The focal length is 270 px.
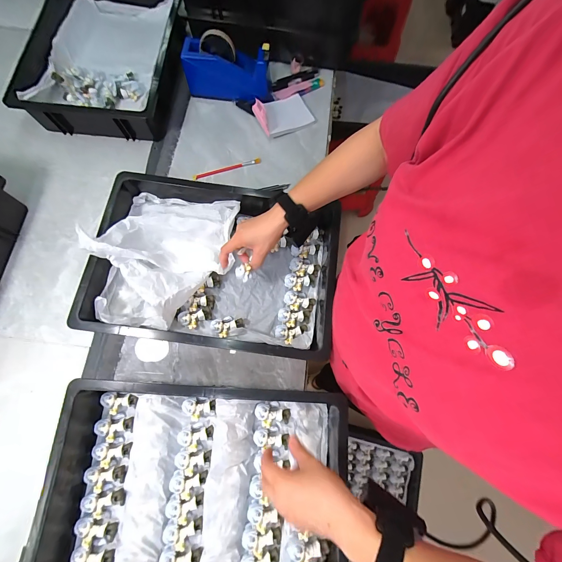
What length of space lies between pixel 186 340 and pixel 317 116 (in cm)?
59.7

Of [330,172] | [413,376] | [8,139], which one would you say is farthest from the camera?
[8,139]

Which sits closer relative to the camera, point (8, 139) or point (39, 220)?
point (39, 220)

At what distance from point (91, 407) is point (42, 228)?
1.334 ft

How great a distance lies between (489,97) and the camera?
180mm

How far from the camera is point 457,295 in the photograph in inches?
7.77

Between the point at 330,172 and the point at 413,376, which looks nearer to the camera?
the point at 413,376

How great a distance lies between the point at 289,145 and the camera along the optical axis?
65.2 cm

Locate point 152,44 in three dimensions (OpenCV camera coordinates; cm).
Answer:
(-32.4, -59.4, 67.6)

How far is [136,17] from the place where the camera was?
650 millimetres

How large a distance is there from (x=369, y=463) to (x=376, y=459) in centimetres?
3.0

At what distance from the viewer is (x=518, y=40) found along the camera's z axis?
0.554 ft

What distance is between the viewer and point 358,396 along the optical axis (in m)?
0.414

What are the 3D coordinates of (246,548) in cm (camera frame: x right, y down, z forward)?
(-5.5, 42.7, 42.8)

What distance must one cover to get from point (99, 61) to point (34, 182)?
0.346m

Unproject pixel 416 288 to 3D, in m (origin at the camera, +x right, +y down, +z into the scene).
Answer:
(0.116, 0.007, 0.229)

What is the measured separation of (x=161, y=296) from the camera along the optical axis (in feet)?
1.537

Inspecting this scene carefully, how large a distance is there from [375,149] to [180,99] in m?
0.514

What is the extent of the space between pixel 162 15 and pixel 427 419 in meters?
0.938

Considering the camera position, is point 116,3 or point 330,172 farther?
point 116,3

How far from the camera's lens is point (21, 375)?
1.712 feet

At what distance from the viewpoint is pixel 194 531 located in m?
0.435

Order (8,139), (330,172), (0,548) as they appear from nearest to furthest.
(330,172) < (0,548) < (8,139)
